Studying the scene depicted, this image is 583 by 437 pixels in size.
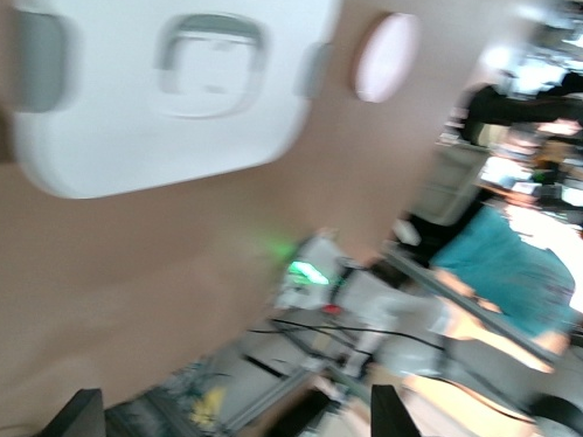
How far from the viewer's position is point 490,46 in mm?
1525

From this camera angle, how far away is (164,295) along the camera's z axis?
2.664 feet

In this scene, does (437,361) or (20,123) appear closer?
(20,123)

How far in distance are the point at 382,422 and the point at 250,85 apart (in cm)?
38.9

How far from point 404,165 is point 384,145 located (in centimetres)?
25.6

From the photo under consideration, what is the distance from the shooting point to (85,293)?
2.142 ft

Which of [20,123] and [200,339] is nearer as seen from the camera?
[20,123]

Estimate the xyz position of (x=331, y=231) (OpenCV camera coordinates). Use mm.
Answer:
(111, 38, 1290)

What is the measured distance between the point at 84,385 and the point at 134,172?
536mm

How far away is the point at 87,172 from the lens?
0.364 meters

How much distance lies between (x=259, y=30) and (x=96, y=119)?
0.592ft

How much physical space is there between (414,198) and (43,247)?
1479 mm

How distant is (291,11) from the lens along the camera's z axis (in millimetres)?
447

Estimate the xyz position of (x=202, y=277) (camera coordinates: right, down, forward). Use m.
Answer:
(-0.176, 0.117, 0.886)

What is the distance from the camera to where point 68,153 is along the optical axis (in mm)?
341

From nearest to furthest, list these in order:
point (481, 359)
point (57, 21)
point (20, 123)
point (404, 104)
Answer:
point (57, 21)
point (20, 123)
point (481, 359)
point (404, 104)

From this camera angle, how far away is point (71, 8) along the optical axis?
289mm

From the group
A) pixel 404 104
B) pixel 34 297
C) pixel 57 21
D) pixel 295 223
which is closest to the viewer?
pixel 57 21

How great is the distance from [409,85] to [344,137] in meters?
0.274

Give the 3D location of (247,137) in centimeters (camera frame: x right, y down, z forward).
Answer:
(-5.0, -9.0, 50.3)

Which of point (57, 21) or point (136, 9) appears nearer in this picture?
point (57, 21)

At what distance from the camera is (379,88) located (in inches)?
39.28

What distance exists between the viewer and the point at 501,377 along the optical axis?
900mm
